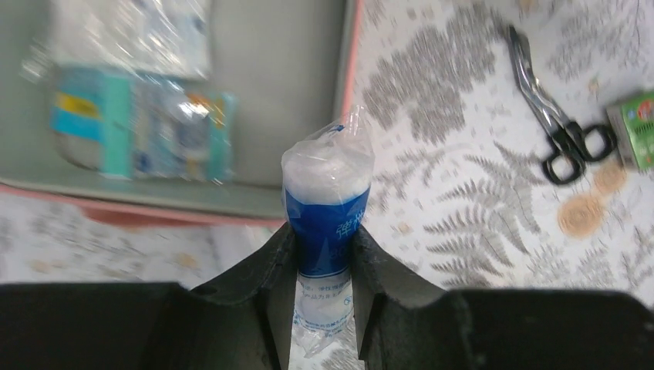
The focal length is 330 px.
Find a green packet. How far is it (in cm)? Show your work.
Position in the image: (630, 115)
Edge pixels: (630, 99), (630, 167)
Size in pixels = 167 - 99 = 68 px
True size: about 5.8 cm
Depth = focal length * true size / size in pixels = 330 * 5.8 / 68 = 28.1 cm
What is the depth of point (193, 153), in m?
0.27
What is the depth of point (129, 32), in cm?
24.3
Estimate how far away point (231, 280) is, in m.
0.08
